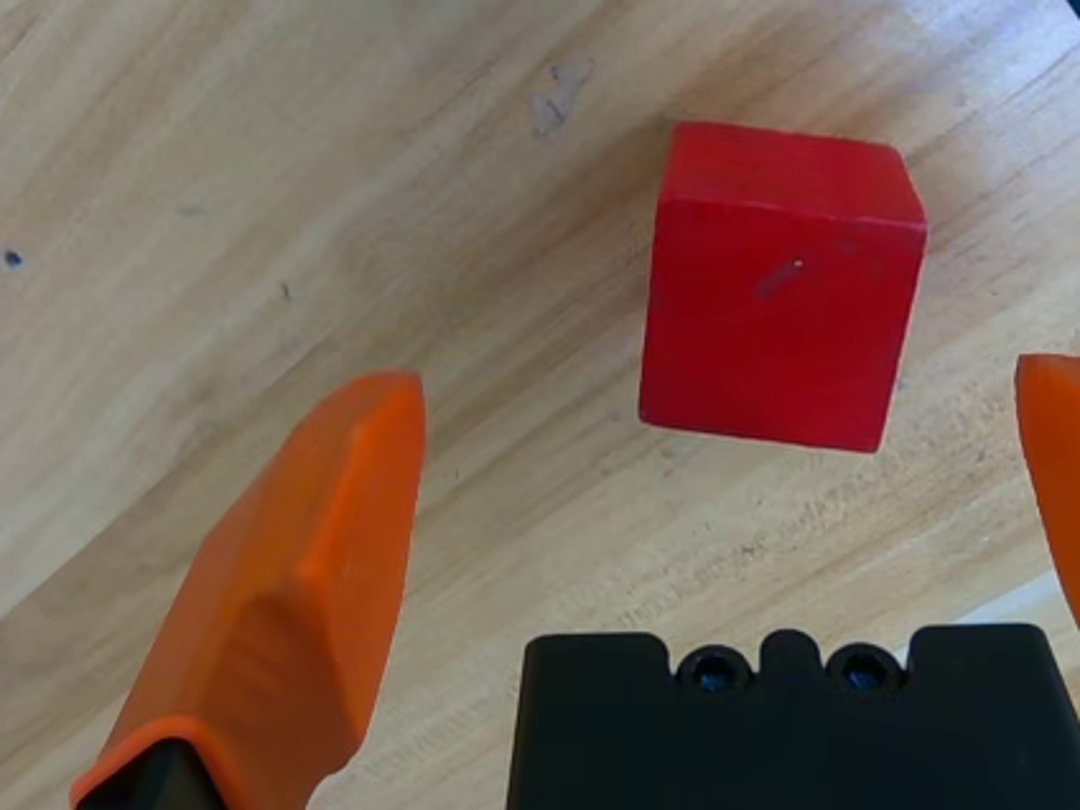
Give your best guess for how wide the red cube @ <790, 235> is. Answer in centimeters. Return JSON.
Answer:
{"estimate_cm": 3.9}
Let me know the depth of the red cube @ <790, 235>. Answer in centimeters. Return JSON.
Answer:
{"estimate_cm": 14.6}
